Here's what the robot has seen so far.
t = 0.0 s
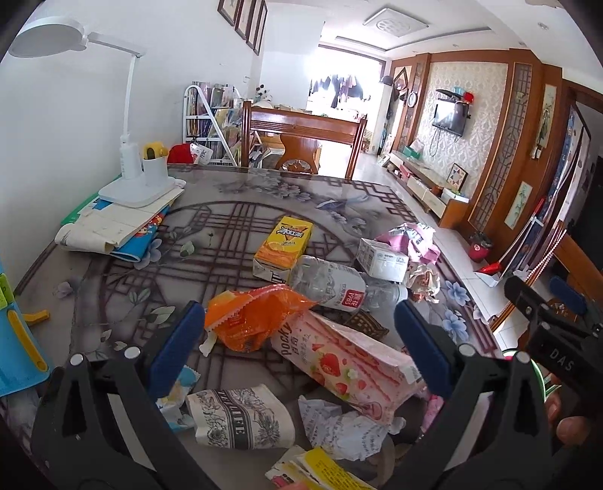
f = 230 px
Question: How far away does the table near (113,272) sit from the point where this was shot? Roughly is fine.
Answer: roughly 278 mm

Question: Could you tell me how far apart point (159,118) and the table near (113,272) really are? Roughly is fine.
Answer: roughly 728 mm

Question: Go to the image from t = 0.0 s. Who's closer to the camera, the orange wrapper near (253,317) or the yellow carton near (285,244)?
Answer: the orange wrapper

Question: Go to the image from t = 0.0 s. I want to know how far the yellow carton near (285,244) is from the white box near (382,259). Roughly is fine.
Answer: roughly 147 mm

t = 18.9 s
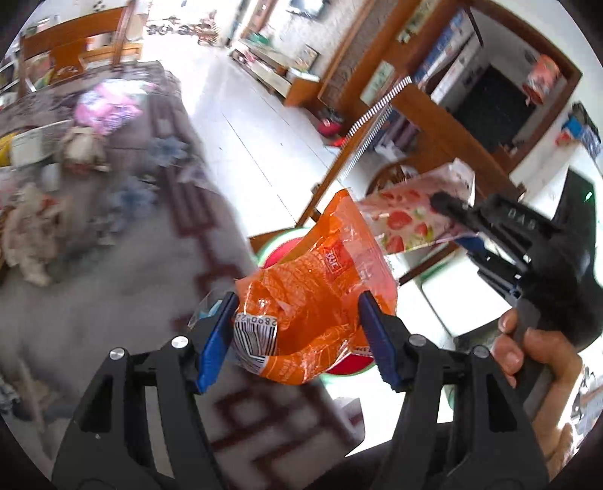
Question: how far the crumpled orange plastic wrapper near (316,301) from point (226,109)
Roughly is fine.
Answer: roughly 2142 mm

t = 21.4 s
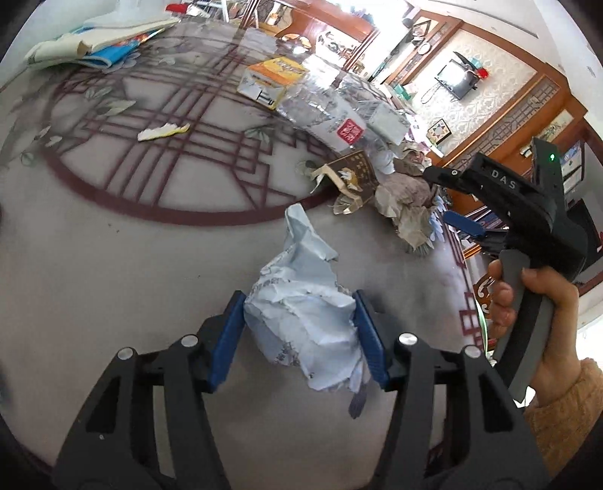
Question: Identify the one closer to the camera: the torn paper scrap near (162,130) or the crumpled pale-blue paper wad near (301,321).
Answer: the crumpled pale-blue paper wad

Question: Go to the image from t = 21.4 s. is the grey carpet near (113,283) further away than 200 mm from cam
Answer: no

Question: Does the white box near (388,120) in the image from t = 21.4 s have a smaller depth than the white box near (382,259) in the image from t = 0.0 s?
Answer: yes

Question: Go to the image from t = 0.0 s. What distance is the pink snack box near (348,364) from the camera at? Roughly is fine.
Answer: roughly 162 mm

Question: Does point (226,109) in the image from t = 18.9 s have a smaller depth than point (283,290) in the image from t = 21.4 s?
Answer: no

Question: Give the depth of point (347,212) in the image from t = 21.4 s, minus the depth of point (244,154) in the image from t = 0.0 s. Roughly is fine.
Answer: -524 mm

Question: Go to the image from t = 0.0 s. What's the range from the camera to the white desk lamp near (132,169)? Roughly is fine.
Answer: roughly 429 mm

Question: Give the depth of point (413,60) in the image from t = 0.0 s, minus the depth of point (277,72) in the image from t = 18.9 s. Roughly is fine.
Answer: 901 mm

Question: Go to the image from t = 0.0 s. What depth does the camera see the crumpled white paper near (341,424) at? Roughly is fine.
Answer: roughly 138 mm

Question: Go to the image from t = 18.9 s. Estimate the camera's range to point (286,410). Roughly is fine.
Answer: roughly 142 mm

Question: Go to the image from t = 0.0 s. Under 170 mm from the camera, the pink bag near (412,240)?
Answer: no

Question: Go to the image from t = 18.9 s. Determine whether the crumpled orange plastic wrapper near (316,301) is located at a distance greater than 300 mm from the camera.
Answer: no

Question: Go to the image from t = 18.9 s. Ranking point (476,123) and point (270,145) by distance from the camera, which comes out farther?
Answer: point (476,123)

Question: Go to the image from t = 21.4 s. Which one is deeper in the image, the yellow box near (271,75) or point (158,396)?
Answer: the yellow box near (271,75)

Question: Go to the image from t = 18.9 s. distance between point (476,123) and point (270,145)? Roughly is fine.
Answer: roughly 3027 mm

